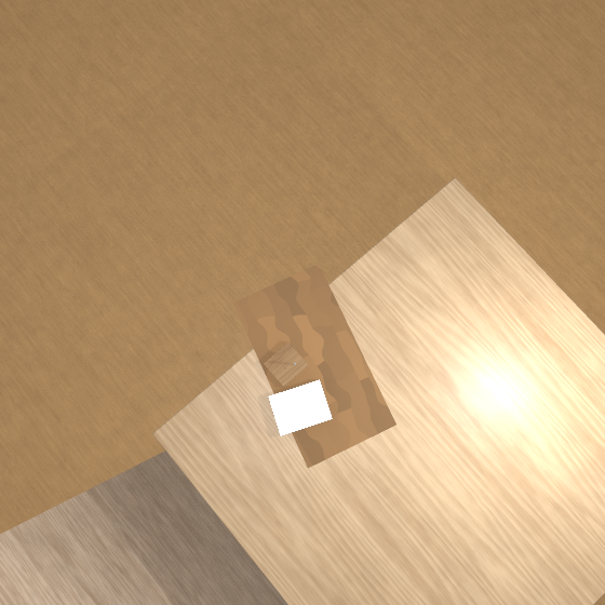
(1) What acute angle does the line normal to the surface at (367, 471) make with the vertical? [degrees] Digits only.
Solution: 0
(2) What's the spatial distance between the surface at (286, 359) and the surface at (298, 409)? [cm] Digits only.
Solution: 11.4
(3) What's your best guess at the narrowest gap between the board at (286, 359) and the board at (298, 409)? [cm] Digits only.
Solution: 0.8
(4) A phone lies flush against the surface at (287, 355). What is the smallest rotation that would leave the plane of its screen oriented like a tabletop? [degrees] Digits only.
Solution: 0
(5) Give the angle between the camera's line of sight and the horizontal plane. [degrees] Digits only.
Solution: 81
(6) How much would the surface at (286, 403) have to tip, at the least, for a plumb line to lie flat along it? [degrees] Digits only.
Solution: 90
